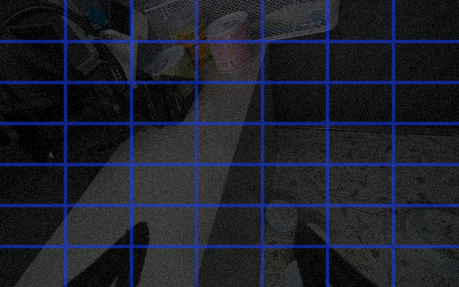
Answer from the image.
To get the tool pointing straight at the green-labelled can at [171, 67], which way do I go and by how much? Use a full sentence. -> The end effector points straight at the green-labelled can at [171, 67] after shifting 72 mm to the left and 70 mm up.
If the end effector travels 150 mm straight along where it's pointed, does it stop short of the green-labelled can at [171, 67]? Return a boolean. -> True
